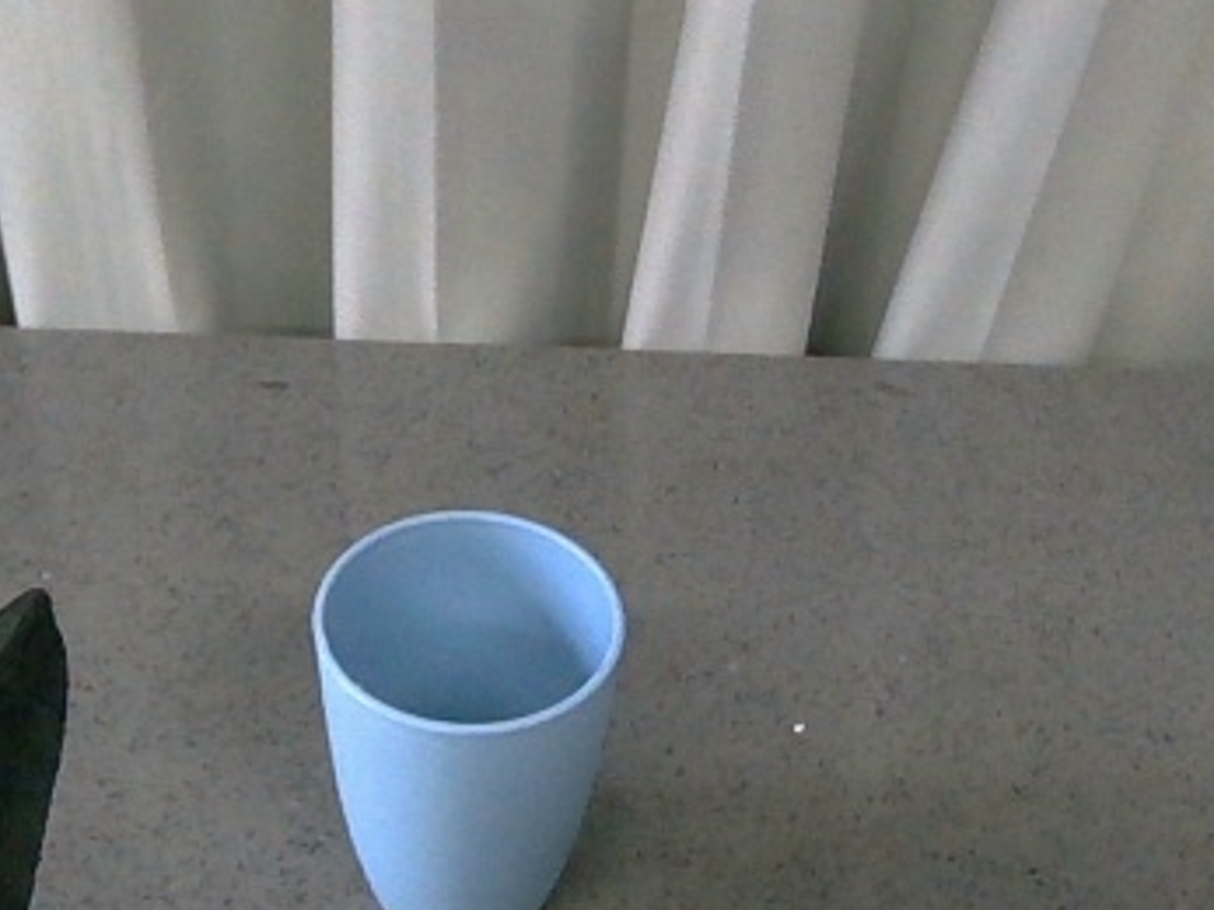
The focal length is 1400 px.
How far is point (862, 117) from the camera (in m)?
0.618
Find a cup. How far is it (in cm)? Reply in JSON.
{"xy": [470, 628], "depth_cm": 40.4}
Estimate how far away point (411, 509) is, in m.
0.557
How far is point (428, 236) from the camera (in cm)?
62.3
